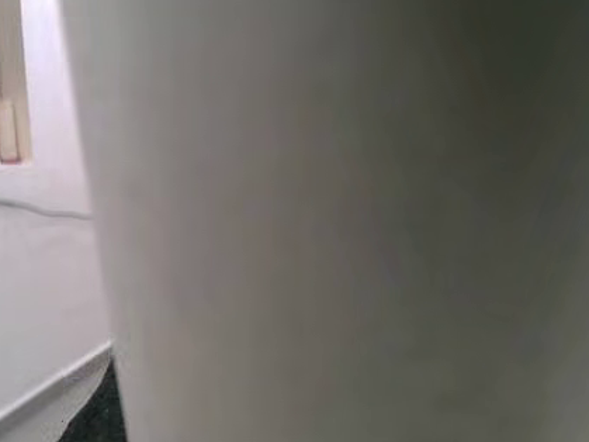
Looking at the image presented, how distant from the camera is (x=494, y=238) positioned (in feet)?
0.145

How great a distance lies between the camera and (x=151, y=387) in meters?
0.055

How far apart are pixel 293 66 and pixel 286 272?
0.052 ft

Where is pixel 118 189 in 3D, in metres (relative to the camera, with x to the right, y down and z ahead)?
(-0.016, -0.003, 0.050)

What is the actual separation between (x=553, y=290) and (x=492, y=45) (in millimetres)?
19

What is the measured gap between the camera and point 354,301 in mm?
46

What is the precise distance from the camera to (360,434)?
0.164 feet

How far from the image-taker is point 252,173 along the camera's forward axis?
4.4 cm

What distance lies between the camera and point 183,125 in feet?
0.148

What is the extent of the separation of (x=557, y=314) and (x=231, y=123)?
0.030m

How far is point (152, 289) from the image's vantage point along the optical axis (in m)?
0.051

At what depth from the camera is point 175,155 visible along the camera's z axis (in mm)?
46

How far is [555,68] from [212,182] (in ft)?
0.085

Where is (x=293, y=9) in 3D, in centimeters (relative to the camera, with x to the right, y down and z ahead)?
(0.0, -1.5, 4.1)

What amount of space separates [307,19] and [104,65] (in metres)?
0.018

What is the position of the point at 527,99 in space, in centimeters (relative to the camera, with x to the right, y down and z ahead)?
(1.6, -0.9, 4.2)

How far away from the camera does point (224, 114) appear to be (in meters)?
0.044
